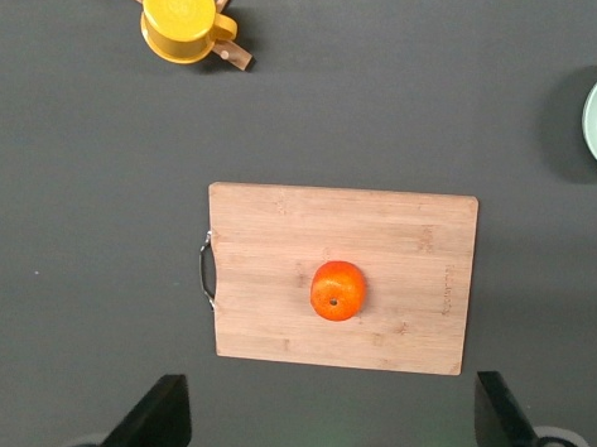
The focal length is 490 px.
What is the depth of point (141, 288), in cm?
66.1
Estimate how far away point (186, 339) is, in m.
0.674
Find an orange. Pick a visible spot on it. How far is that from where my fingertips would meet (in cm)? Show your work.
Where the fingertips would meet: at (334, 405), depth ≈ 16.4 cm
Orange: at (340, 284), depth ≈ 56.9 cm
Ahead = object depth − fingertip depth = 56.9 − 16.4 = 40.5 cm
Right of the fingertips ≈ -1.8 cm
Down from the fingertips ≈ 1.3 cm
Straight-line distance = √(ahead² + right² + down²) = √(40.5² + (-1.8)² + 1.3²) = 40.6 cm
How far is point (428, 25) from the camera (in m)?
0.553
